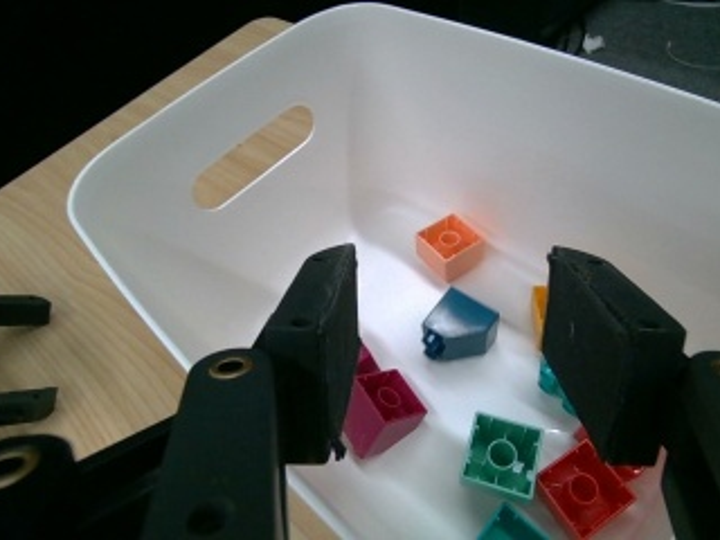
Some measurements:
What's the camera depth reading for the green hollow block at [502, 455]? Answer: Roughly 9.4 inches from the viewpoint.
I'm curious how wide the green hollow block at [502, 455] is. Answer: It's about 1.3 inches across.
Please compute the straight-line distance between the white bin at [475, 127] and the green hollow block at [502, 455]. Answer: That's roughly 6.7 inches.
the depth at the white bin at [475, 127]? Answer: Maybe 10.3 inches.
